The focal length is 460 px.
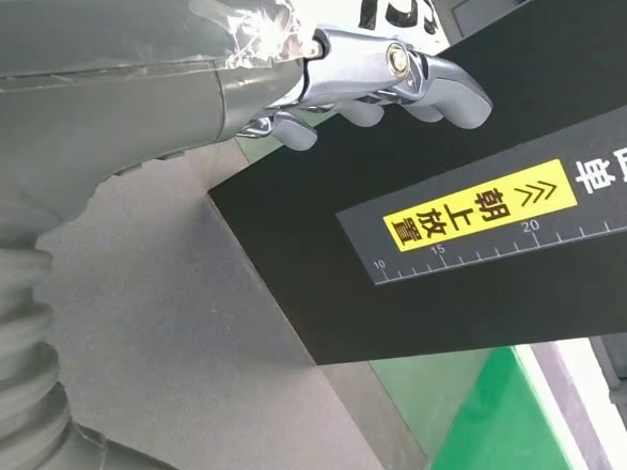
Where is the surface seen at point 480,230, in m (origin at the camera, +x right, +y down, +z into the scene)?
(0.070, -0.002, 0.185)

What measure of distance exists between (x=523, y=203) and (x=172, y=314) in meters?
0.179

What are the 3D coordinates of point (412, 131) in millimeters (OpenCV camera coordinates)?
(41, -42, 184)

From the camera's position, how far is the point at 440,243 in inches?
7.87

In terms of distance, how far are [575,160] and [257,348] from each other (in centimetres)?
19.7

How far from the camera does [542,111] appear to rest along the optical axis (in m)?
0.151

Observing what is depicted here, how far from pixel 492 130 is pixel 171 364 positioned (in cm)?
18.8

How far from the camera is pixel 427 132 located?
0.181 m

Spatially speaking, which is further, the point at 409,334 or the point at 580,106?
the point at 409,334

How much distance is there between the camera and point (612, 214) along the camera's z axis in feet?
0.495

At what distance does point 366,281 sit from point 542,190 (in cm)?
10.2

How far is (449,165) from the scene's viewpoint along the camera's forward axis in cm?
18.1

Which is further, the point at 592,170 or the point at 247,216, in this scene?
the point at 247,216

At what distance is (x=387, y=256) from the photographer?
0.726 feet

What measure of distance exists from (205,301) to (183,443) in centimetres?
7.2

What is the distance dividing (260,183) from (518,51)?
0.480ft

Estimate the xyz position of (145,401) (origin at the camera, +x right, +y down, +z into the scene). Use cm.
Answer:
(-7.9, 7.9, 22.7)

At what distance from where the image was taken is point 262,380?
10.64 inches

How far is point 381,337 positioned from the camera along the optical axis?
0.249m

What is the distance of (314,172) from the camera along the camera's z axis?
22.5 centimetres

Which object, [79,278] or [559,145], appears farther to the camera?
[79,278]
